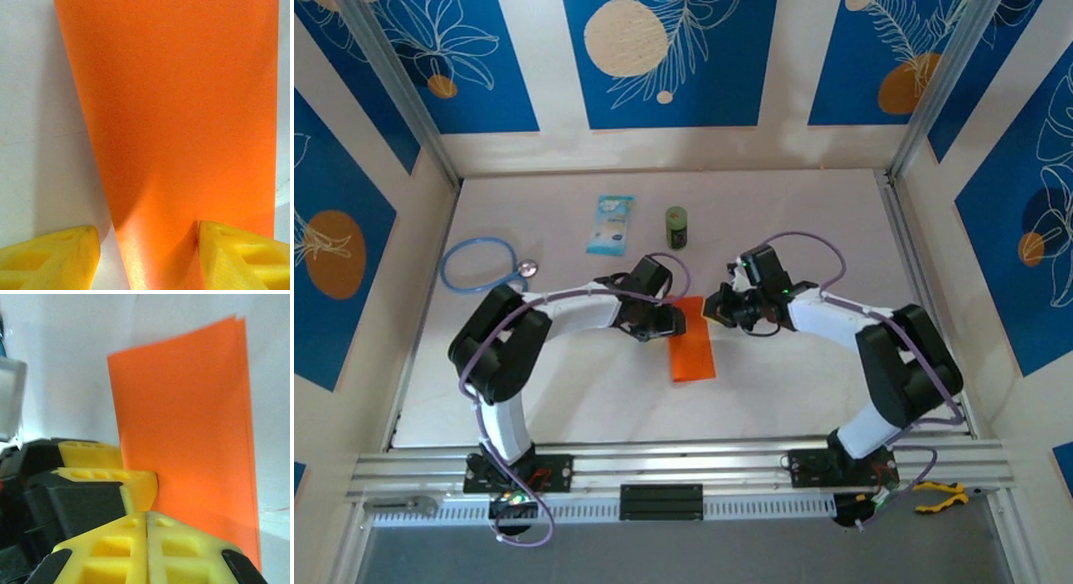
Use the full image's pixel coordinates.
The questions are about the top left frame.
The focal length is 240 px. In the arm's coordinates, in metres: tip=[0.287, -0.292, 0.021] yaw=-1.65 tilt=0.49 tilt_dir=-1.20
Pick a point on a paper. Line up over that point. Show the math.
Paper: at (188, 121)
Where the gripper would land: (141, 229)
Offset right in the picture ≈ 0.022 m
Offset up in the picture ≈ 0.042 m
Picture right, in the arm's axes = (cos(yaw), sin(yaw)) = (cos(-1.65), sin(-1.65)) = (-0.079, -0.997)
Picture up, in the arm's axes = (-sin(yaw), cos(yaw)) = (0.997, -0.079)
Move = offset right · picture right + offset up · picture up = 0.022 · (-0.079, -0.997) + 0.042 · (0.997, -0.079) = (0.040, -0.025) m
Target = tip + move = (0.287, -0.292) + (0.040, -0.025) = (0.327, -0.317) m
Distance to move = √(0.040² + (-0.025)²) = 0.047 m
Already lined up (within 0.02 m)? 0.047 ≥ 0.02, so no
